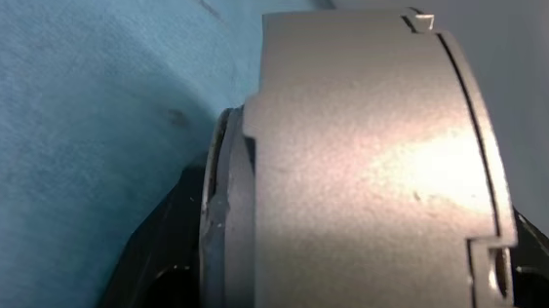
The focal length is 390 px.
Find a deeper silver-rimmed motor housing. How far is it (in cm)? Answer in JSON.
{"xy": [370, 211], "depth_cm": 5.7}
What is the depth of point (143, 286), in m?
0.06
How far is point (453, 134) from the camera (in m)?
0.06
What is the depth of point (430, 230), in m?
0.06
